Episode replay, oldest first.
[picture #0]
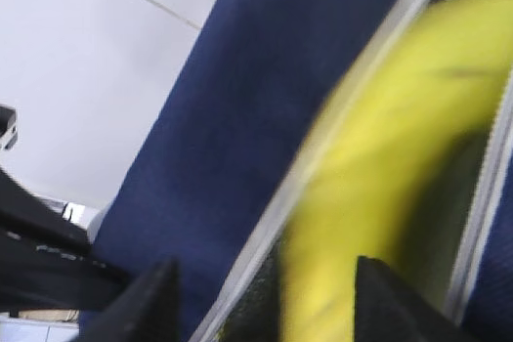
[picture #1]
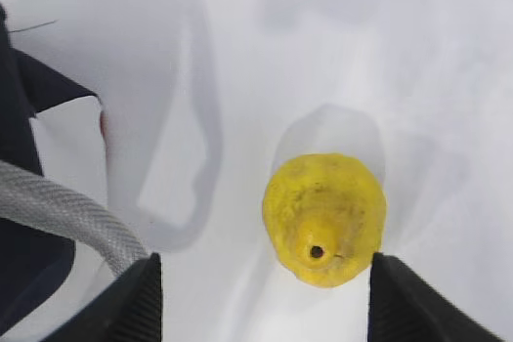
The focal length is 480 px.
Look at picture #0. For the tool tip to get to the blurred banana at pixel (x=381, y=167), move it 3.3 cm to the right, 2.4 cm up and 2.1 cm forward.
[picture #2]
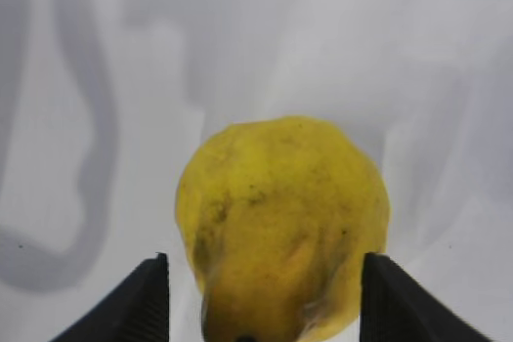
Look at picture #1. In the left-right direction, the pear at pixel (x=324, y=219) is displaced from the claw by 3.0 cm to the right.
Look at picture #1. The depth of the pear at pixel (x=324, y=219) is 21.9 cm.
